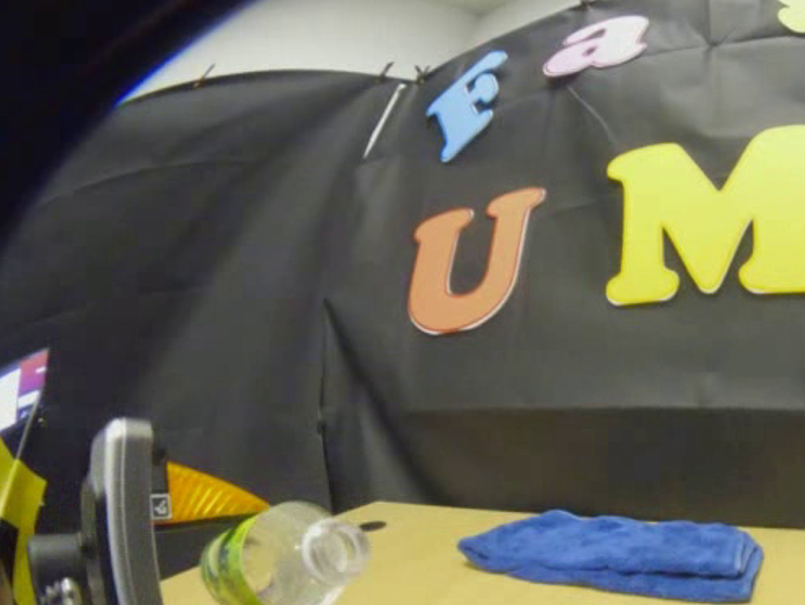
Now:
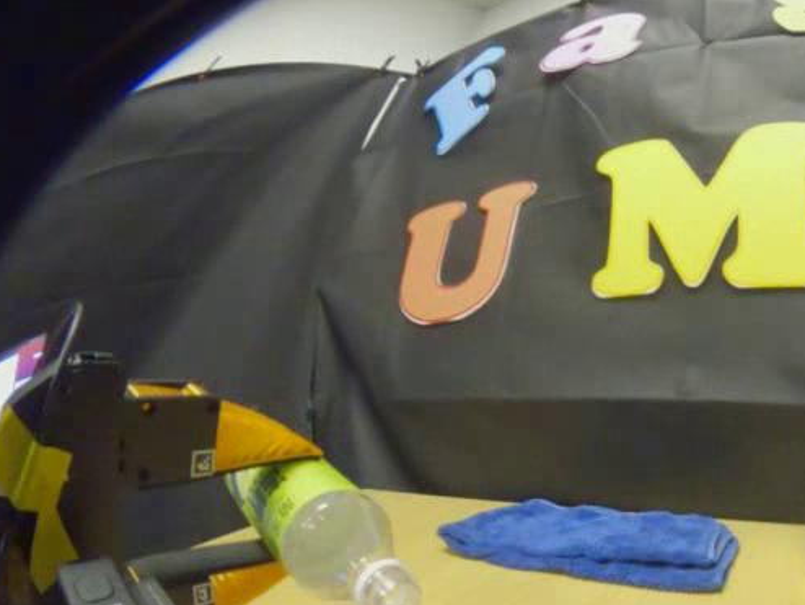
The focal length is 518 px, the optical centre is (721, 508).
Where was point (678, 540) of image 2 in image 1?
[704, 550]
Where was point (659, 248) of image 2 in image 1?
[673, 254]
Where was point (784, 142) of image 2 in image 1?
[797, 145]
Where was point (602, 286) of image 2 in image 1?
[616, 293]
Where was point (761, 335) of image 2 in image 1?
[780, 340]
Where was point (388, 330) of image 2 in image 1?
[398, 340]
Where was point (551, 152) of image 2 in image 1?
[559, 157]
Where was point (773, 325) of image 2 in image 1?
[791, 330]
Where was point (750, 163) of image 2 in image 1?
[763, 167]
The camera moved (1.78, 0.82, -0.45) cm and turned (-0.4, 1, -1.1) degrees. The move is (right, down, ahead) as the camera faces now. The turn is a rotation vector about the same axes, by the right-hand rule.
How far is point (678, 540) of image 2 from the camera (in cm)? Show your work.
In image 1: (704, 550)
Lens distortion: small
With the camera's turn undone = (704, 550) rotated by (0.4, -1, 1.1) degrees = (694, 546)
Shift in x = 694 - 678 = 16 px
Pixels from centre = 694 - 721 = -27 px
Depth = (focal length * move right - pixels from centre * move ahead) / shift = (518 * 1.78 - (-27) * (-0.45)) / 16 = (922.04 - 12.15) / 16 = 909.89 / 16 = 56.9 cm
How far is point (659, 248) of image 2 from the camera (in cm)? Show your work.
In image 1: (673, 254)
Lens distortion: too large to triangulate
Depth by eye: about 66.2 cm
